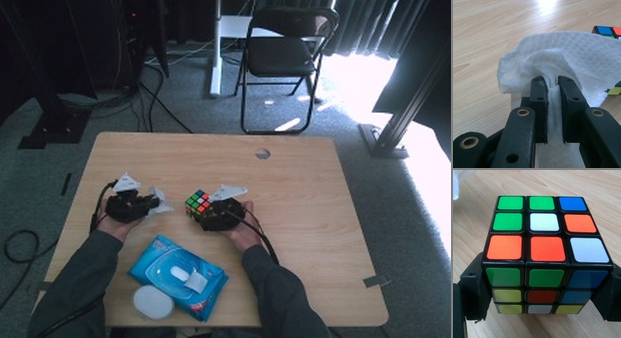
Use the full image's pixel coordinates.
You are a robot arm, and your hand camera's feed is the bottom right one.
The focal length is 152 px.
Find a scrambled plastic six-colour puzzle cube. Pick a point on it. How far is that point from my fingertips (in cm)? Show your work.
Where the fingertips would meet: pixel (535, 265), depth ~ 11.2 cm
Scrambled plastic six-colour puzzle cube: pixel (545, 254), depth ~ 7.0 cm
Ahead = object depth - fingertip depth = 7.0 - 11.2 = -4.2 cm
Right of the fingertips ~ 0.1 cm
Down from the fingertips ~ -0.8 cm
Straight-line distance = sqrt(ahead**2 + right**2 + down**2) = sqrt((-4.2)**2 + 0.1**2 + (-0.8)**2) = 4.3 cm
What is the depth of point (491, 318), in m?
0.128
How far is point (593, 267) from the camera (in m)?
0.068
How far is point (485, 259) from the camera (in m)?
0.067
